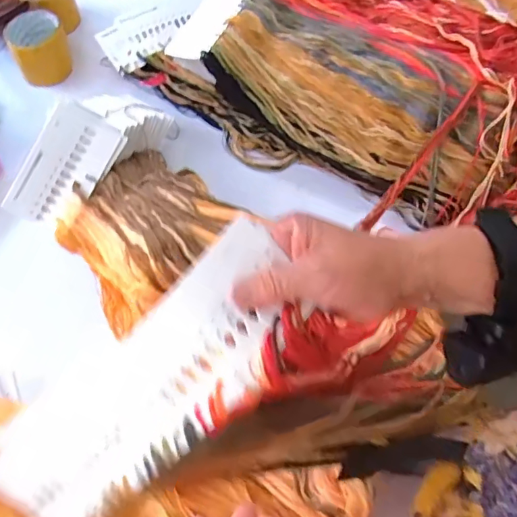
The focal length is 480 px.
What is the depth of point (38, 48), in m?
0.699
